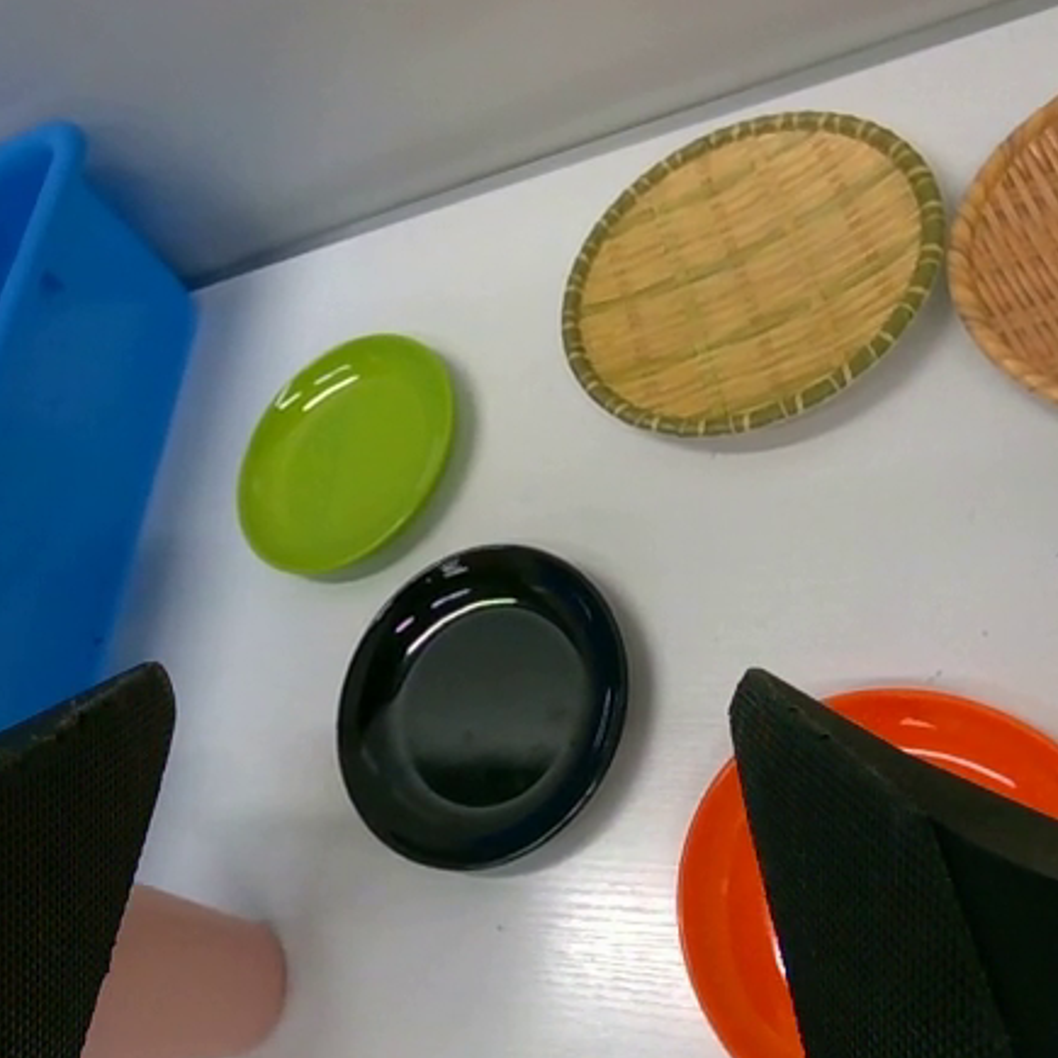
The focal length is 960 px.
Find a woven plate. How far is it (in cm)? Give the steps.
Position in the image: (764, 263)
Edge pixels: (578, 374), (931, 172)
Apparent size = sqrt((931 - 578)**2 + (374 - 172)**2) = 407 px
Physical size ~ 17.6 cm
Depth = focal length * physical size / apparent size = 960 * 17.6 / 407 = 41.5 cm
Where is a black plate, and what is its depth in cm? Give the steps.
Position in the image: (482, 696)
Edge pixels: (482, 548), (482, 867)
Apparent size = 867 - 548 = 319 px
Physical size ~ 14.7 cm
Depth = focal length * physical size / apparent size = 960 * 14.7 / 319 = 44.2 cm
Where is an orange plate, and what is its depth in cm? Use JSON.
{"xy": [964, 738], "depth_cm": 33.0}
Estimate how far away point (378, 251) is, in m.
0.619
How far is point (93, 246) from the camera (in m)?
0.593
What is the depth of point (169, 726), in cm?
14.9
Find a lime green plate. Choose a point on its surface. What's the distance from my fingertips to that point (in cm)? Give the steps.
Where the fingertips would meet: at (448, 690), depth ~ 14.9 cm
Lime green plate: at (349, 451), depth ~ 55.1 cm
Forward = object depth - fingertip depth = 55.1 - 14.9 = 40.2 cm
Right of the fingertips ~ -7.3 cm
Down from the fingertips ~ -8.6 cm
Distance = sqrt(forward**2 + right**2 + down**2) = sqrt(40.2**2 + (-7.3)**2 + (-8.6)**2) = 41.8 cm
